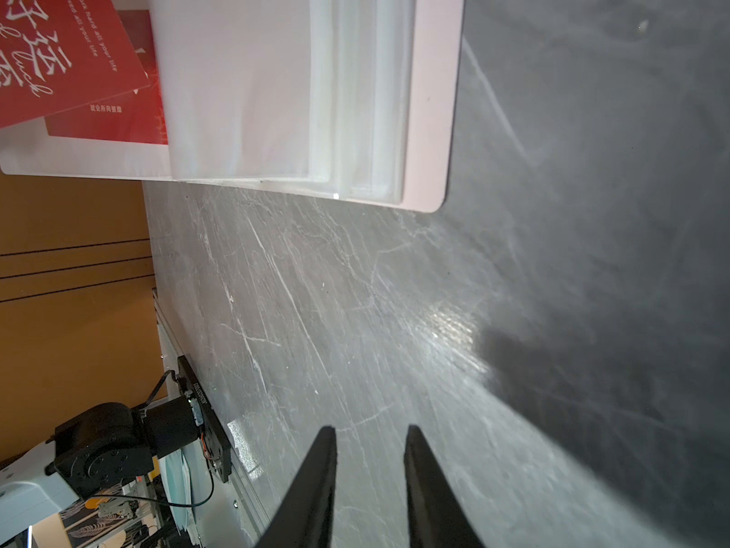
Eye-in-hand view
Prompt: Tell me the distance from the viewpoint to the surface at [175, 158].
Response: ~23.5 centimetres.

Prompt: Find out if the surface at [334, 89] is farther than 20 centimetres from the camera
Response: Nope.

Prompt: Along the viewing direction, how far away is the surface at [585, 338]?
Response: ~8.1 centimetres.

Prompt: If I'm looking through this camera, how far away is the surface at [573, 317]?
Response: ~8.2 centimetres.

Prompt: Along the viewing direction, how far away is the surface at [550, 327]?
Response: ~8.7 centimetres.

Prompt: Give an estimate of the distance between the surface at [585, 338] and the surface at [69, 63].
Response: ~33.1 centimetres.

